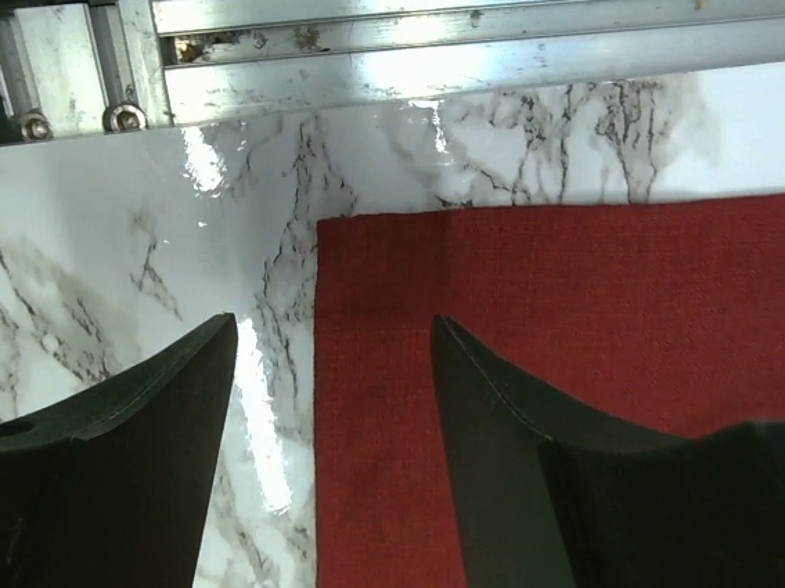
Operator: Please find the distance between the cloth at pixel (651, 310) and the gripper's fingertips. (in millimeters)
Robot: 102 mm
